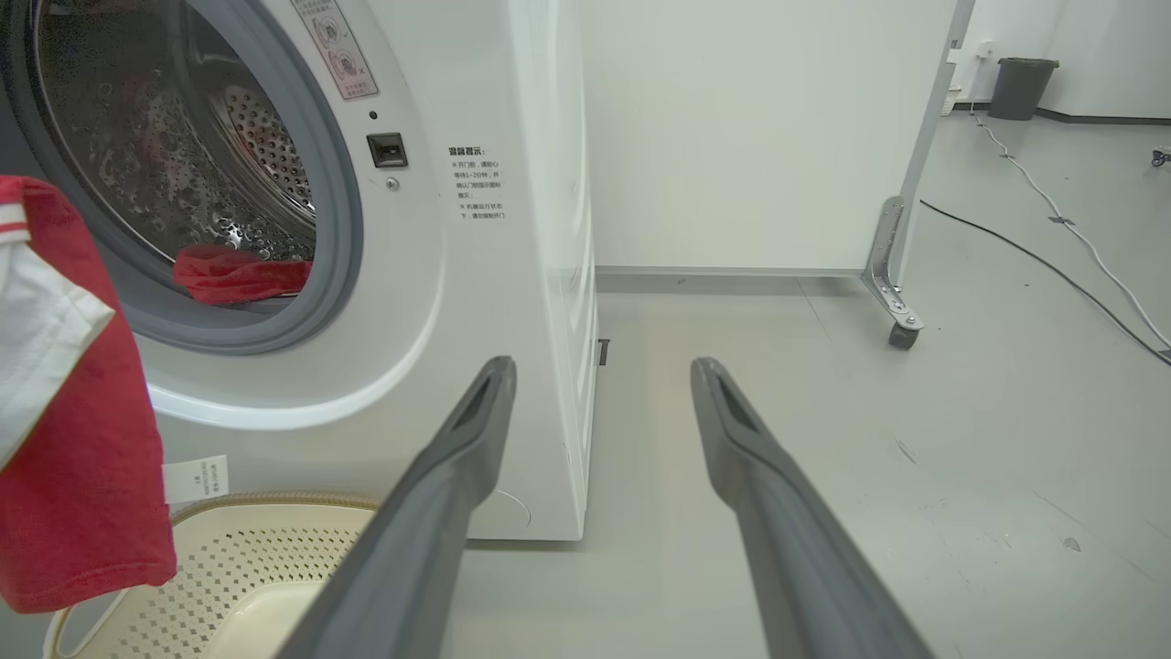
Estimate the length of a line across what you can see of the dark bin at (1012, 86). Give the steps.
Real size ≈ 21.5 cm
Endpoints: (996, 83), (1043, 93)
Size in pixels = √((1043 − 996)² + (93 − 83)²) = 48 px
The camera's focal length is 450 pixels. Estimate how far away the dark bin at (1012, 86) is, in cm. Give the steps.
Depth = focal length × real size / size in pixels = 450 × 21.5 / 48 = 201.6 cm
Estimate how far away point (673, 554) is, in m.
0.537
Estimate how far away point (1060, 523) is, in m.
0.530
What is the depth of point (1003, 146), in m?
1.791
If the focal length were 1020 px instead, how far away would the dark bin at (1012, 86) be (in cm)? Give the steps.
Depth = focal length × real size / size in pixels = 1020 × 21.5 / 48 = 456.9 cm
